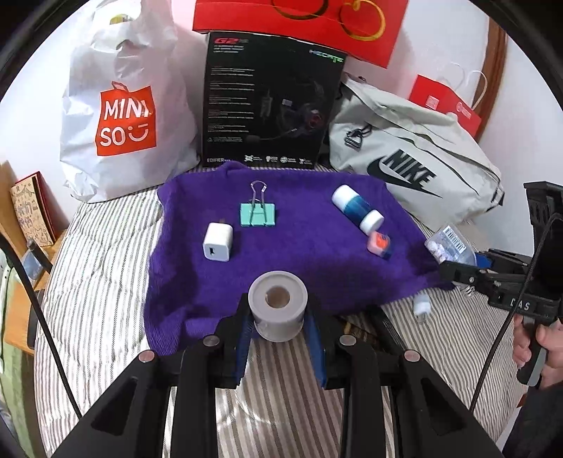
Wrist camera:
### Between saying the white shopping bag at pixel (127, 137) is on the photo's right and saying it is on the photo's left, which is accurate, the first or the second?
the second

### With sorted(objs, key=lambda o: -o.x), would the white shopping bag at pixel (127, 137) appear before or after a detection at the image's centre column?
after

